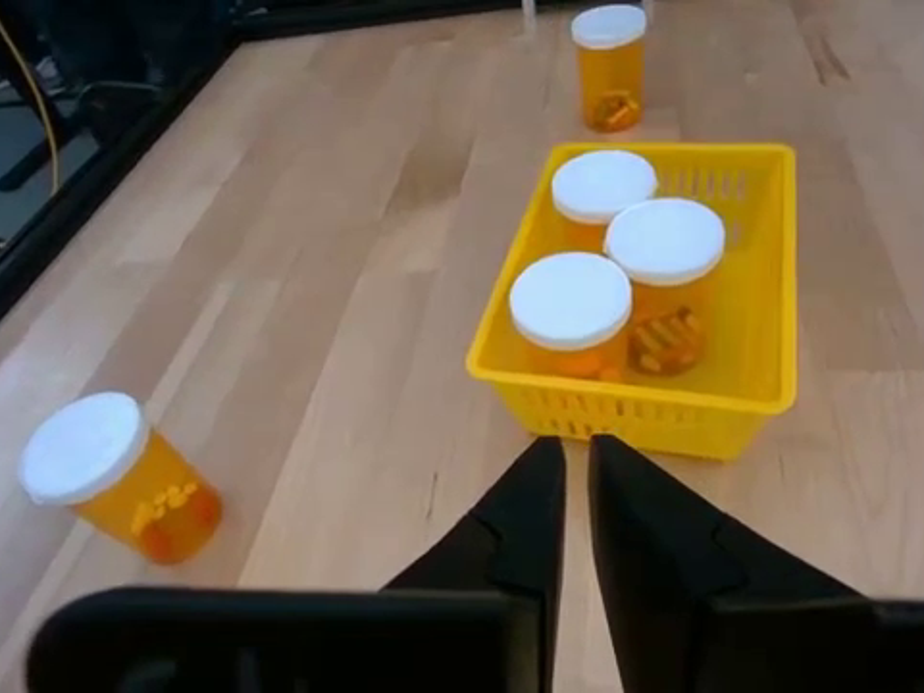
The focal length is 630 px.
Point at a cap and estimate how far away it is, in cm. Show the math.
Location: (570, 297)
Edges: (511, 302), (630, 302)
Apparent span = 630 - 511 = 119 px
Actual span ~ 4.3 cm
Depth = focal length * actual span / apparent span = 630 * 4.3 / 119 = 22.8 cm
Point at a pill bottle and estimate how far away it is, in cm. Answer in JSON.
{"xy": [102, 468], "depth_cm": 21.3}
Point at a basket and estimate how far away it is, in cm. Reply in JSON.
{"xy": [697, 412], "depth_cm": 21.1}
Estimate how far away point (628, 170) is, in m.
0.270
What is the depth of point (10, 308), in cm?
39.0
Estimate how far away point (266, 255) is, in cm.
38.3
